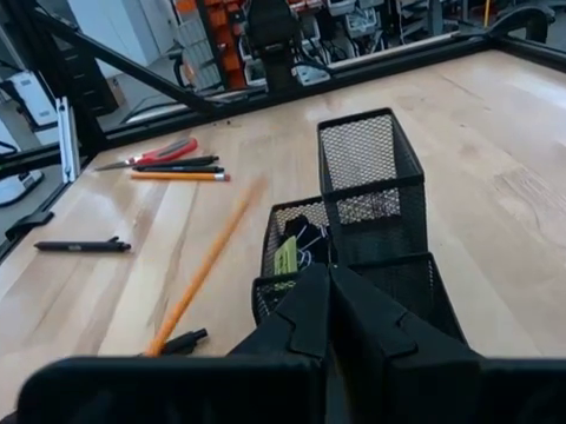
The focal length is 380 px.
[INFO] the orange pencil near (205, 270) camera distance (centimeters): 33.1
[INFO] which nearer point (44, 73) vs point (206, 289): point (206, 289)
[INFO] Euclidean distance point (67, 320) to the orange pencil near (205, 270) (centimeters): 12.3
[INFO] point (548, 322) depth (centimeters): 21.4
